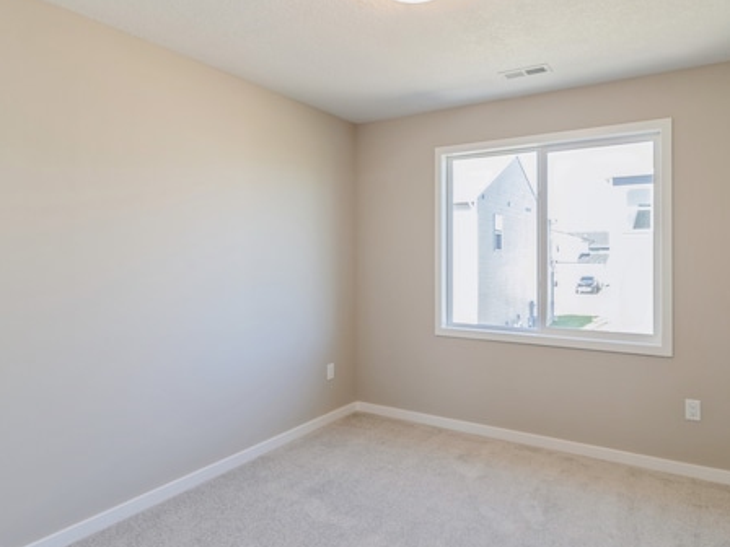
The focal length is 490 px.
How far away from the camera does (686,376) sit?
2743mm

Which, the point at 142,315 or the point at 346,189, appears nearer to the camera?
the point at 142,315

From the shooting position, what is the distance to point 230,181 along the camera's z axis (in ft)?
10.0

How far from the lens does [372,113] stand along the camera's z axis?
378 centimetres

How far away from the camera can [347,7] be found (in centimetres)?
219

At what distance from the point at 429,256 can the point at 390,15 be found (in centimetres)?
186

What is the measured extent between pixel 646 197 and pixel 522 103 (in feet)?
3.39

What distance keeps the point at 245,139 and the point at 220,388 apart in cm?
154

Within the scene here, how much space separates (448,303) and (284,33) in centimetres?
218

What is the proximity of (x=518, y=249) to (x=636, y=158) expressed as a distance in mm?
944

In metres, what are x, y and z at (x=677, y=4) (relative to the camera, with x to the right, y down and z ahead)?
(1.35, -1.16, 2.04)

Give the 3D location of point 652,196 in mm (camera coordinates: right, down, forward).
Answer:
(1756, -472, 2889)

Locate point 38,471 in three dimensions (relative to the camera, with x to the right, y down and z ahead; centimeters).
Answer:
(-139, 85, 222)

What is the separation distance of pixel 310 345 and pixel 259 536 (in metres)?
1.56

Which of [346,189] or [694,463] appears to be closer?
[694,463]

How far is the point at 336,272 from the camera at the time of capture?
3.94 metres

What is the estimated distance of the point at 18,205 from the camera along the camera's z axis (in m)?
2.16

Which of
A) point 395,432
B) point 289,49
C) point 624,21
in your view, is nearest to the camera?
point 624,21

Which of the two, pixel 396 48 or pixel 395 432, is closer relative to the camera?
pixel 396 48

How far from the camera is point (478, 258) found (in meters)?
3.70

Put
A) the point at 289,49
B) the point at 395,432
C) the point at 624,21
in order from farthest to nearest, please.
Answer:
1. the point at 395,432
2. the point at 289,49
3. the point at 624,21

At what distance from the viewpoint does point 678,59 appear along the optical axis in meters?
2.60

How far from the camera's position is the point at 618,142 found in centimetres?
302
